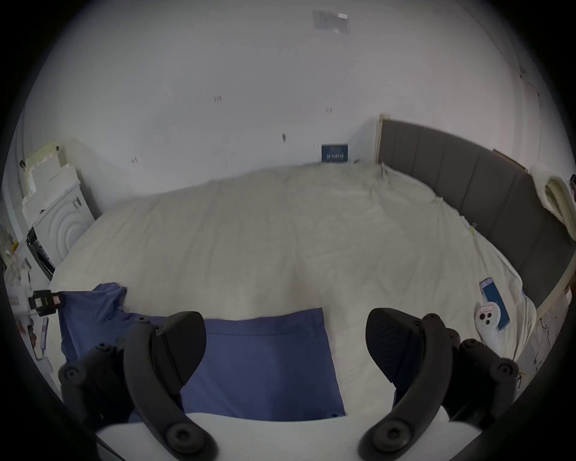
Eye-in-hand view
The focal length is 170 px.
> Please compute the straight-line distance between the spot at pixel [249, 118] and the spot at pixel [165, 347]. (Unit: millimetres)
approximately 996 mm
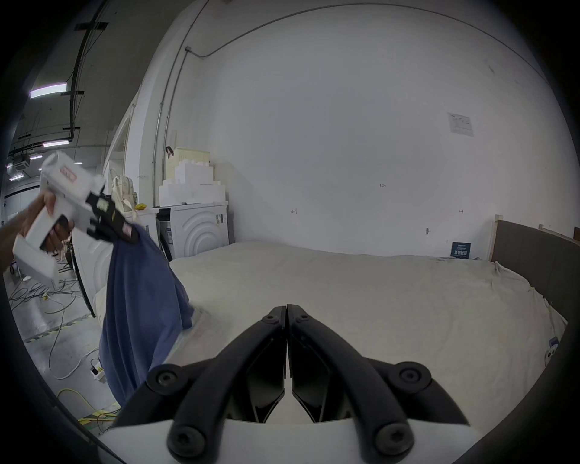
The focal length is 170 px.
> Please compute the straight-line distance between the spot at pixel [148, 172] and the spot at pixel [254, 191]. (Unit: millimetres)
approximately 1255 mm
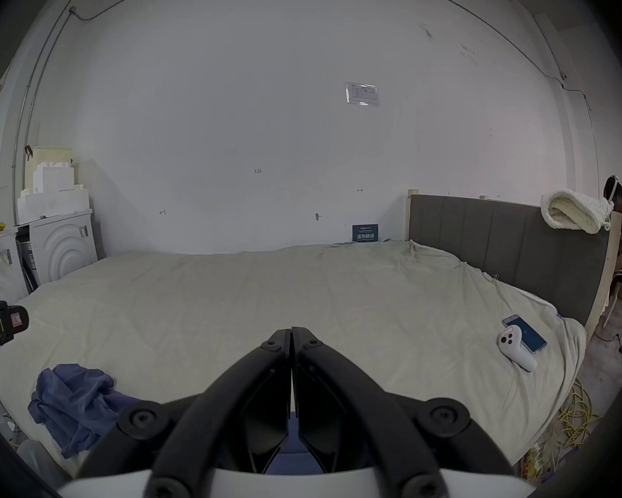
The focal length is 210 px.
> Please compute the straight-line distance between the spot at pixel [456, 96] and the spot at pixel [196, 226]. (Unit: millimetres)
approximately 2188 mm
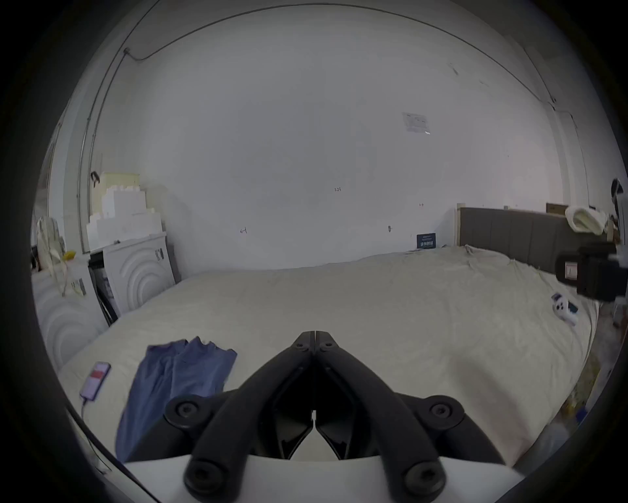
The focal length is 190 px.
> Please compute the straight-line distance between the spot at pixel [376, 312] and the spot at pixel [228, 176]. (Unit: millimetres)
approximately 1176 mm
